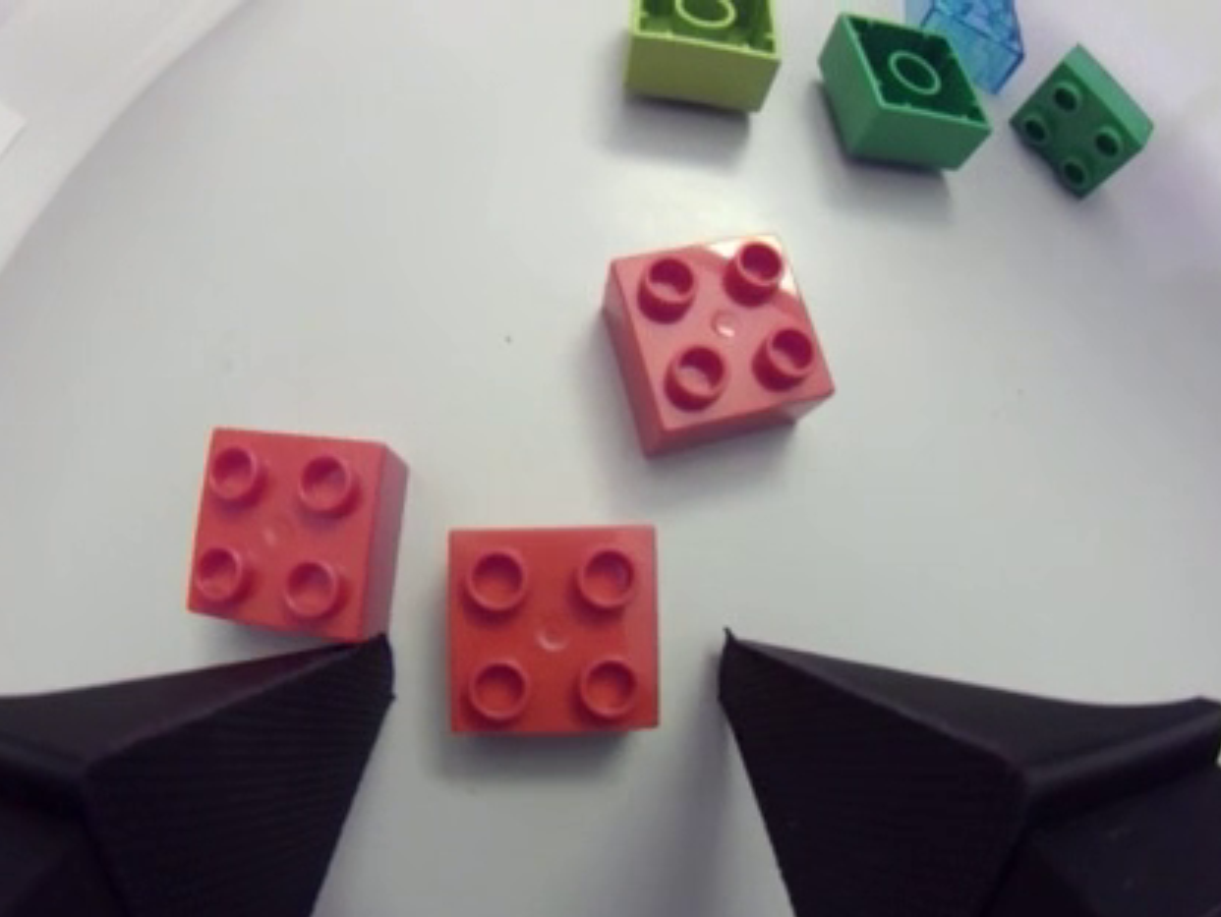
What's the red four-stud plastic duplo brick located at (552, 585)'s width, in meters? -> Approx. 0.031 meters
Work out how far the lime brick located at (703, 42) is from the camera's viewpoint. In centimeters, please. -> Approx. 11.1 centimeters
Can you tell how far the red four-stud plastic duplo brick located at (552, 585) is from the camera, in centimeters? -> Approx. 10.0 centimeters
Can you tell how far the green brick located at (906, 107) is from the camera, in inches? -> Approx. 4.4 inches
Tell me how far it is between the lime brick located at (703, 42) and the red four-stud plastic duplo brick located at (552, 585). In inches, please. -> Approx. 4.3 inches
